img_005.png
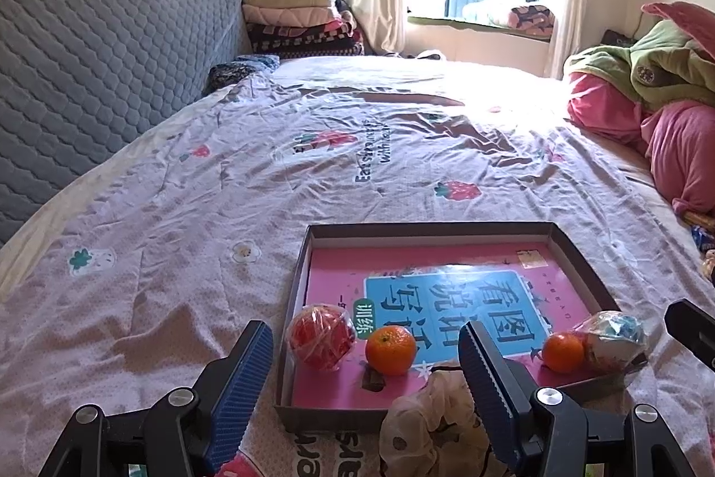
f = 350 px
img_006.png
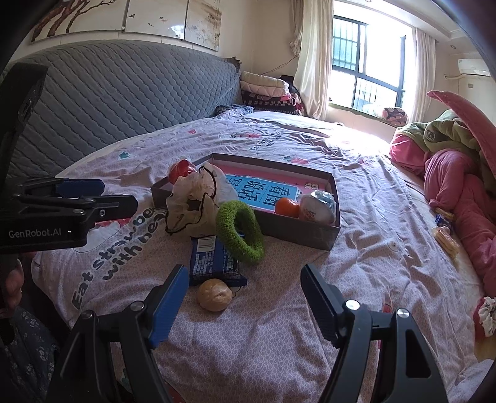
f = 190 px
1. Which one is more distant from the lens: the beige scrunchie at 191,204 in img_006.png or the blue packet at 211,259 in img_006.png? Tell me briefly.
The beige scrunchie, by depth.
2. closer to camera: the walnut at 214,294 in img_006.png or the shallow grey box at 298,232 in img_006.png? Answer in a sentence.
The walnut is nearer.
